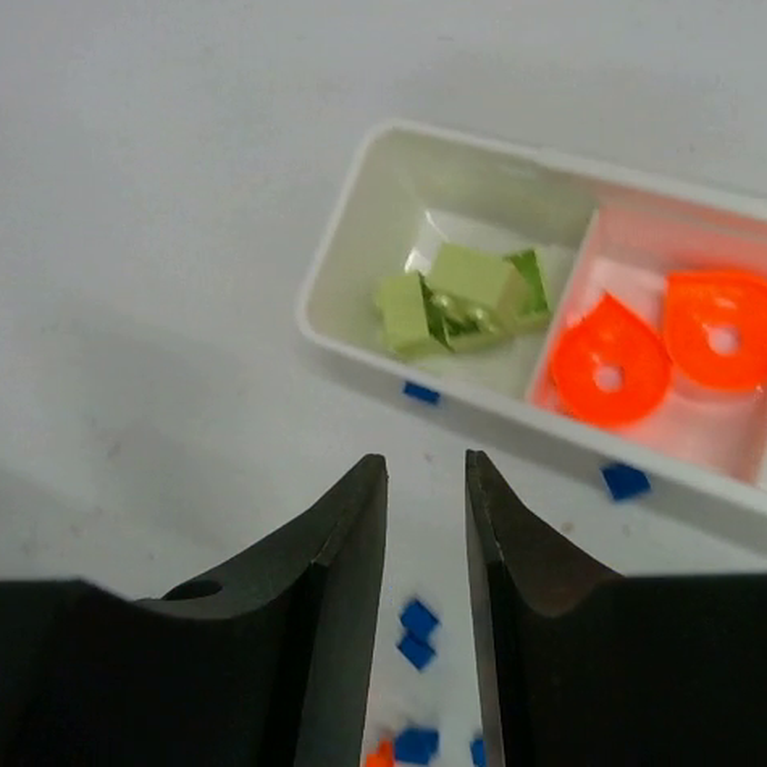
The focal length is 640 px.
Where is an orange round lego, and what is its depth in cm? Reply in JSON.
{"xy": [729, 323], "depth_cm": 24.8}
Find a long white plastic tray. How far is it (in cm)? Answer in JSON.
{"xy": [751, 467], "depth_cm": 23.3}
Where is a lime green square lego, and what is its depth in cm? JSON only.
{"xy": [470, 275], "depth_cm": 24.6}
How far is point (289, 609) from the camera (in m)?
0.066
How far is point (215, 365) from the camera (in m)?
0.343
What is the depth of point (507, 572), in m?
0.079
